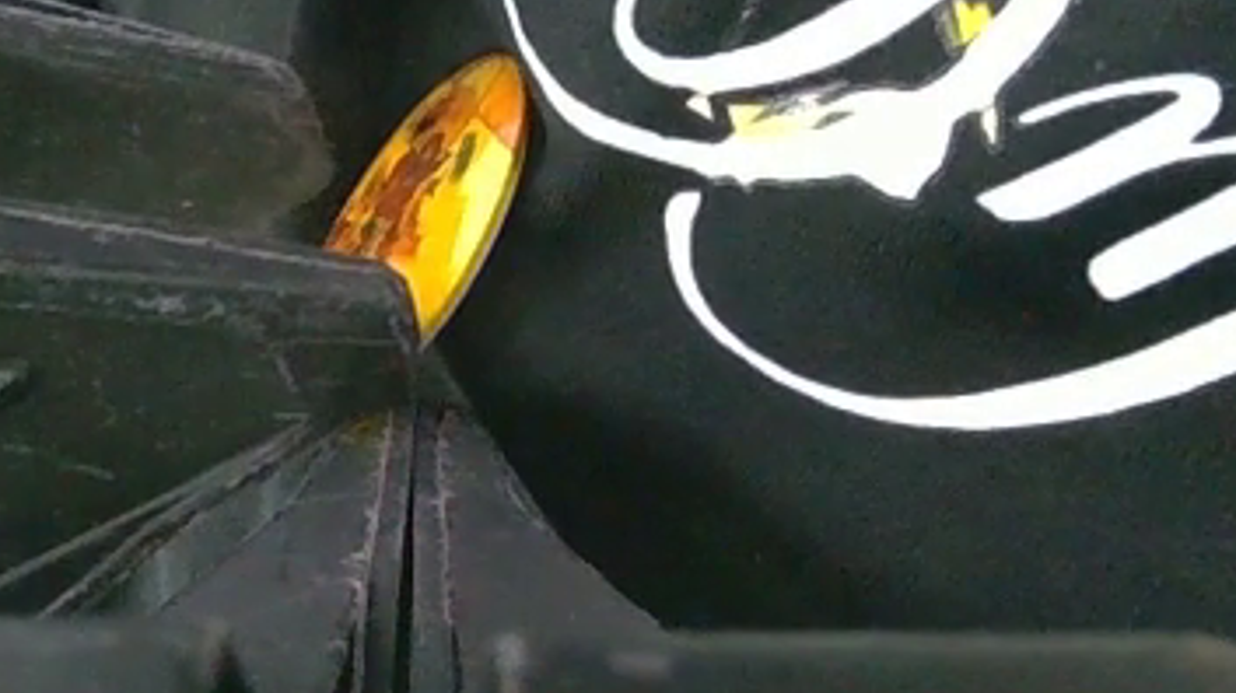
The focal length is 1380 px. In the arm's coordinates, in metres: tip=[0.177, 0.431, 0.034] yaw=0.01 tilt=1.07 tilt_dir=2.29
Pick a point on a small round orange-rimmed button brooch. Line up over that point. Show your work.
Small round orange-rimmed button brooch: pixel (428, 201)
Where the gripper would land: (414, 433)
Error right in the image ≈ 0.003 m
Error up in the image ≈ 0.026 m
Image right, in the arm's axes = (cos(yaw), sin(yaw)) = (cos(0.01), sin(0.01)) = (1.000, 0.010)
Image up, in the arm's axes = (-sin(yaw), cos(yaw)) = (-0.010, 1.000)
Move = error right · image right + error up · image up = 0.003 · (1.000, 0.010) + 0.026 · (-0.010, 1.000) = (0.003, 0.026) m
Target = tip + move = (0.177, 0.431) + (0.003, 0.026) = (0.180, 0.457) m
Length of the move = √(0.003² + 0.026²) = 0.026 m
Lined up before the move (within 0.02 m)? 0.026 ≥ 0.02, so no
